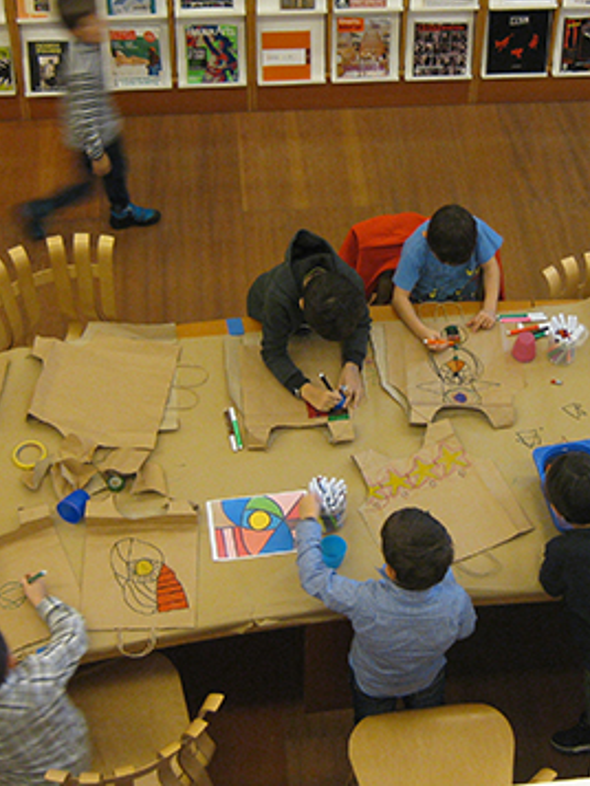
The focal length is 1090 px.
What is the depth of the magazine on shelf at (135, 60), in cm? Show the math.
Edges: (139, 25), (139, 88)
True span ≈ 31.7 cm
Apparent span = 88 - 25 = 63 px
Distance = focal length * true span / apparent span = 1090 * 31.7 / 63 = 548.5 cm
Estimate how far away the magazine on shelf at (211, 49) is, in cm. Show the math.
Edges: (211, 22), (211, 85)
True span ≈ 32.5 cm
Apparent span = 85 - 22 = 63 px
Distance = focal length * true span / apparent span = 1090 * 32.5 / 63 = 562.3 cm
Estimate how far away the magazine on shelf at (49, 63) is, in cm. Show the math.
Edges: (46, 39), (46, 94)
True span ≈ 27.6 cm
Apparent span = 94 - 39 = 55 px
Distance = focal length * true span / apparent span = 1090 * 27.6 / 55 = 547.0 cm
